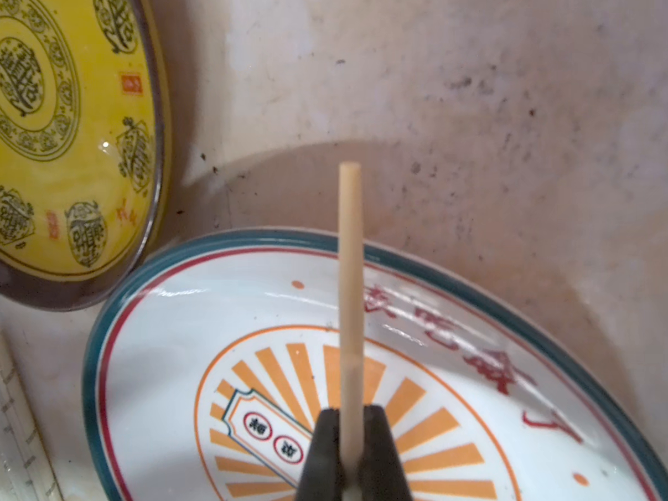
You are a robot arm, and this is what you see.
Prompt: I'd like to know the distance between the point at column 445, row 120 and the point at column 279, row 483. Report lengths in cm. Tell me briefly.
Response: Around 14.8 cm.

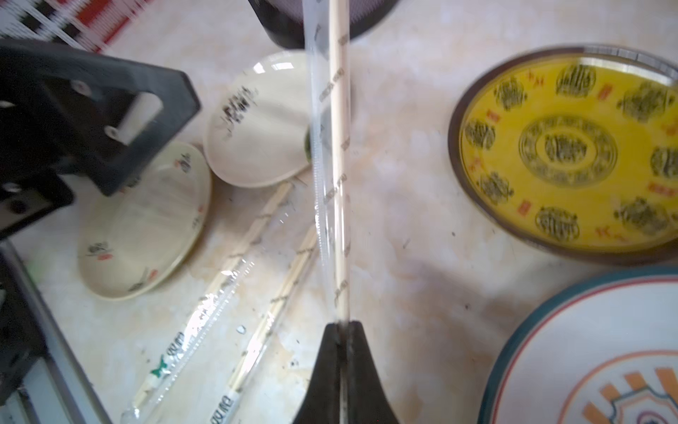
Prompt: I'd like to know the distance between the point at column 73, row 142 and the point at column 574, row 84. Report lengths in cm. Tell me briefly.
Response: Around 32.8 cm.

